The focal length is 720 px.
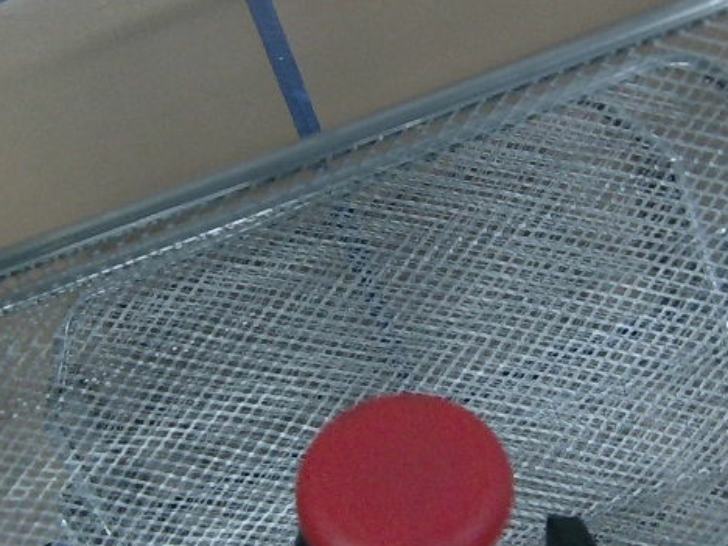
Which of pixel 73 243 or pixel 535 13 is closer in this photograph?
pixel 73 243

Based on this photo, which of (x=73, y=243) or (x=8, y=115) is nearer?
(x=73, y=243)

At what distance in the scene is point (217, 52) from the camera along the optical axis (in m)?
0.309

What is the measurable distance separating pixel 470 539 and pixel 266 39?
0.797 ft

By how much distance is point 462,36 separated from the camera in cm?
31.0

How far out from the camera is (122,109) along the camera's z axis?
31.3 centimetres

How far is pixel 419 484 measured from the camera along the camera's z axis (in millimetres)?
127

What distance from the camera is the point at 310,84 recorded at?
1.025ft

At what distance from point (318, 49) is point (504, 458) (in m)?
0.226

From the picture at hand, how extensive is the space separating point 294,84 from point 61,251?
0.552 ft

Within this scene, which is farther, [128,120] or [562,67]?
[128,120]

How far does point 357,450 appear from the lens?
0.131 metres

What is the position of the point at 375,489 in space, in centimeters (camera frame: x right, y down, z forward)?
(0.2, 3.8, 12.7)

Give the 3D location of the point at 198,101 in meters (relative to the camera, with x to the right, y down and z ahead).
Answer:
(-0.070, -0.073, 0.313)

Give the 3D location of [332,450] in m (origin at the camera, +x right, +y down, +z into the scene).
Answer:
(-0.006, 0.032, 0.131)

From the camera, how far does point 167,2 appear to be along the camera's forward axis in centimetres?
30.5

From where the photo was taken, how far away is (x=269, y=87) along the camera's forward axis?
1.025 feet

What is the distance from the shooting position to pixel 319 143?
0.164m

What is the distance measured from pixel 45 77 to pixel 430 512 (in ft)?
0.869

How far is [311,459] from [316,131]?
208mm

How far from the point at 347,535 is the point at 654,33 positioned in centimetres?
12.3
